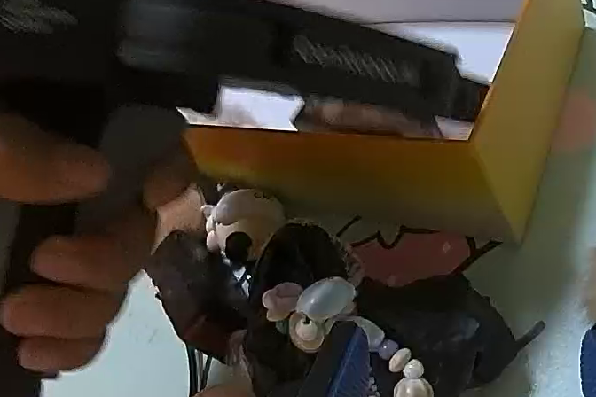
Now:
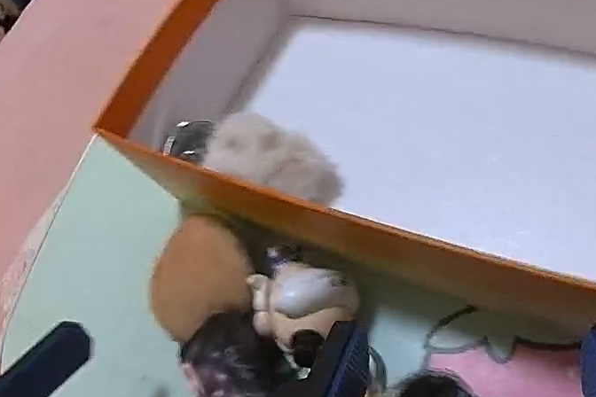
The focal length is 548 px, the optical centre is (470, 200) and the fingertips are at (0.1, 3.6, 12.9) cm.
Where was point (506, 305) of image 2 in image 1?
[381, 195]
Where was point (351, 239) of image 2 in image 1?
[265, 158]
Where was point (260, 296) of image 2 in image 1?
[210, 220]
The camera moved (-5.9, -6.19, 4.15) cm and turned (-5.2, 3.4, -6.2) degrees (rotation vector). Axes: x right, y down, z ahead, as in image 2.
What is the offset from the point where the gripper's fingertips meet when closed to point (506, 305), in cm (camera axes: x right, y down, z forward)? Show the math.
Match in image 1: (381, 195)
Lens distortion: small
With the camera's turn undone = (381, 195) rotated by (5.2, -3.4, 6.2) degrees = (350, 133)
Disparity in y = 133 - 305 = -172 px
Pixels from centre = 133 - 200 = -67 px
Depth = (focal length * move down - pixels from centre * move ahead) / disparity = (548 * (-6.19) - (-67) * 4.15) / (-172) = (-3392.12 - (-278.05)) / (-172) = -3114.07 / (-172) = 18.1 cm
Right of the camera = (x - centre x) * depth / focal length = (506 - 470) * 18.1 / 548 = 1.2 cm
Down from the camera = (y - centre y) * depth / focal length = (305 - 200) * 18.1 / 548 = 3.5 cm
Offset = (right, down, depth) - fingertips = (1.2, 3.5, 18.1) - (0.1, 3.6, 12.9) = (1.1, -0.1, 5.2) cm
Between the fingers? no
